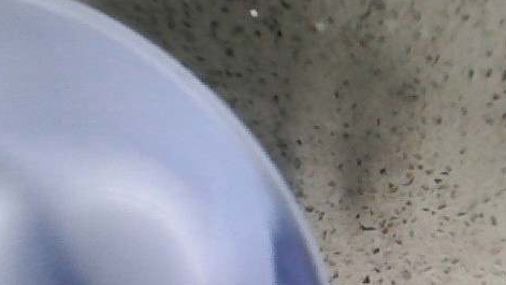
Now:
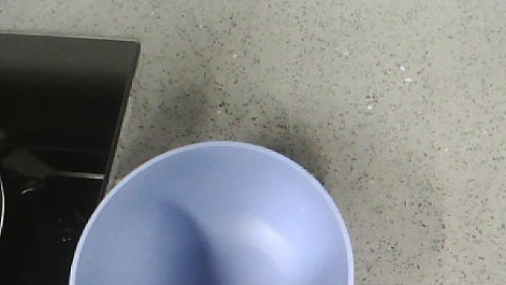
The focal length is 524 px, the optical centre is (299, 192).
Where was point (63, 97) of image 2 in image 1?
out of view
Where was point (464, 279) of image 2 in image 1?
out of view
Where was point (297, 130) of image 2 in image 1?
out of view
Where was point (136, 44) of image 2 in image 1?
out of view
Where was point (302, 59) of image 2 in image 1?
out of view
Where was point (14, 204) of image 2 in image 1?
out of view
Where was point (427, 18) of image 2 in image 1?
out of view
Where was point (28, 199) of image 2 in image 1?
out of view
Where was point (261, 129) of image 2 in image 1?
out of view
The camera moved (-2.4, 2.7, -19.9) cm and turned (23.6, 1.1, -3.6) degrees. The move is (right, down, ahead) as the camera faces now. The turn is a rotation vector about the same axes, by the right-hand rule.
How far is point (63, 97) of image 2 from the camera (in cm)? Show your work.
Match in image 1: out of view, so can't triangulate
Depth ≈ 40.0 cm
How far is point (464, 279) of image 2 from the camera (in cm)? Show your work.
Match in image 1: out of view, so can't triangulate
Depth ≈ 33.7 cm
